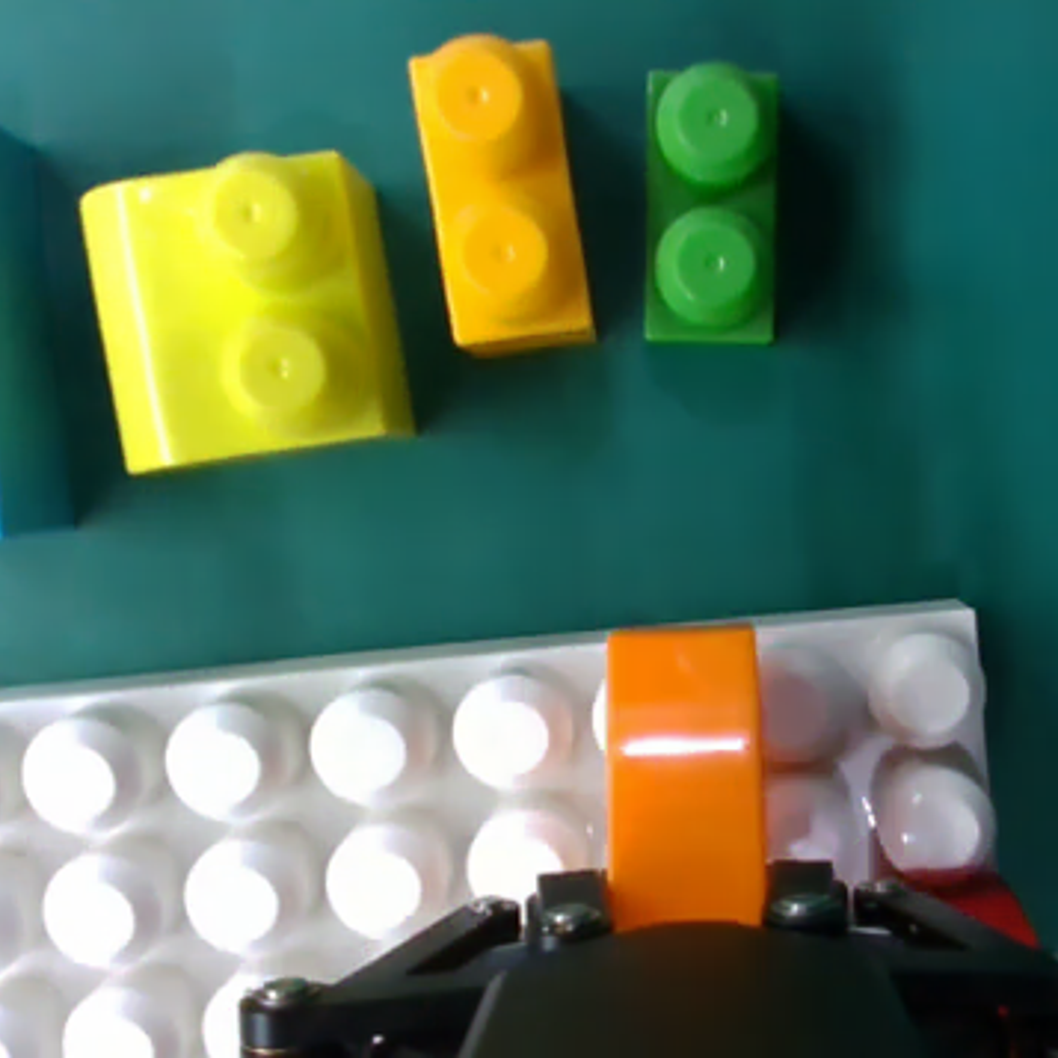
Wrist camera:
- Scanning the image like a line of English text, which would you come to first, the green block seen at (712, 99) or the yellow brick seen at (238, 268)?
= the yellow brick
- Would sliding the green block seen at (712, 99) a little rightward in the image bring it nearer to the yellow brick seen at (238, 268)?
= no
- With y pointing up, when moving the mouse from the yellow brick seen at (238, 268) to the green block seen at (712, 99), is the vertical offset negative or positive?
= positive
